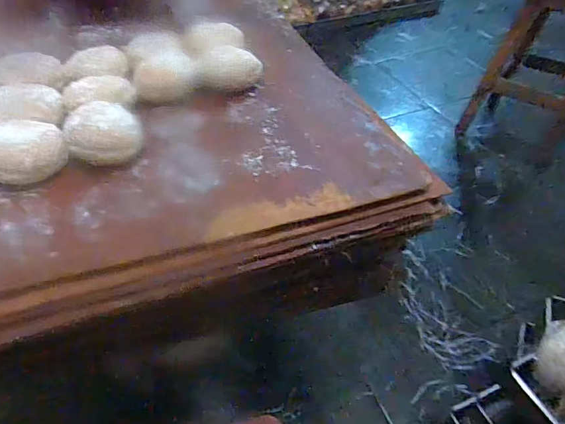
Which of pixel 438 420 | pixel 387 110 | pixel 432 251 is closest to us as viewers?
pixel 438 420

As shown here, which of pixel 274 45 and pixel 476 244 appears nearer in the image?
pixel 274 45

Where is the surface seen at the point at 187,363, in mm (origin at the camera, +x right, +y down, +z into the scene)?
(-93, 147, 377)

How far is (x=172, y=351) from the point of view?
0.370 metres

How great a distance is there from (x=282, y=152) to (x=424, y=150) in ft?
3.754

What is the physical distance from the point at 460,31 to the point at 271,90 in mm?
1717

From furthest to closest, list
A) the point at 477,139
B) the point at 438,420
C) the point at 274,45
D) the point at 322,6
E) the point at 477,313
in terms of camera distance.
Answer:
the point at 322,6
the point at 477,139
the point at 477,313
the point at 438,420
the point at 274,45

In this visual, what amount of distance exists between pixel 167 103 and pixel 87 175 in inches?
6.45

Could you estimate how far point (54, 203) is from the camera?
0.382 m

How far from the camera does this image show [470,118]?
4.613ft

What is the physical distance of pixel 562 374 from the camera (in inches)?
22.61

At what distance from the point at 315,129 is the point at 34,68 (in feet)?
1.299

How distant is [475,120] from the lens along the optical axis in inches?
54.32

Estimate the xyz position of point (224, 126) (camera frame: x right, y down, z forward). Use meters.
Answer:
(-0.073, -0.107, 0.486)

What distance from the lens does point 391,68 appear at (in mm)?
1818

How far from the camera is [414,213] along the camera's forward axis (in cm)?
43.1

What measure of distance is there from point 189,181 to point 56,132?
15.7 cm

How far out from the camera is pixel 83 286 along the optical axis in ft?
1.103

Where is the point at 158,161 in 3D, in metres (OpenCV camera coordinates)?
(-0.141, -0.058, 0.437)

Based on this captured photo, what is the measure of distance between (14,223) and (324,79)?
1.491 feet

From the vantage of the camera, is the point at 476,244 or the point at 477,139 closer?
the point at 476,244

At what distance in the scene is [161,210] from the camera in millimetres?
392

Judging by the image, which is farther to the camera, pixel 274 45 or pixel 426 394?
pixel 426 394
